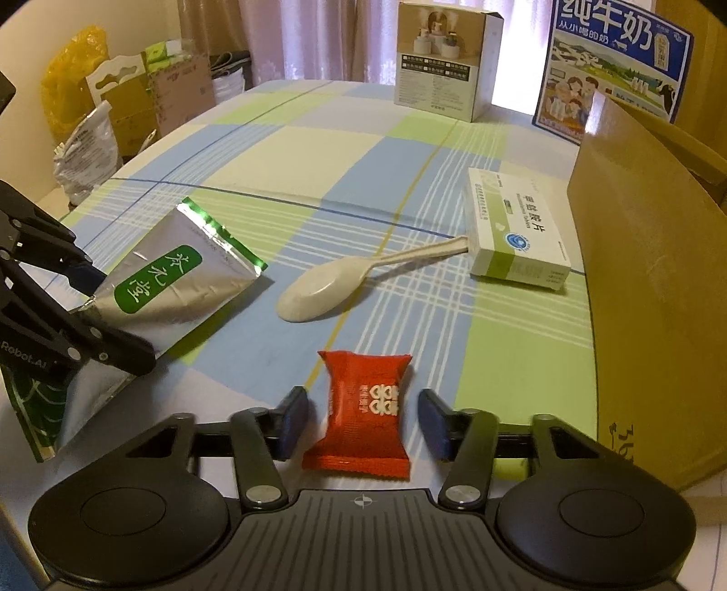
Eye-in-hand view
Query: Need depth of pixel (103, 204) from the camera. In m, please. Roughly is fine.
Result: 0.30 meters
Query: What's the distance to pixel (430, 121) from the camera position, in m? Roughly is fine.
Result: 0.41 meters
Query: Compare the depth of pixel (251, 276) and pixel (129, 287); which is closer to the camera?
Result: pixel (129, 287)
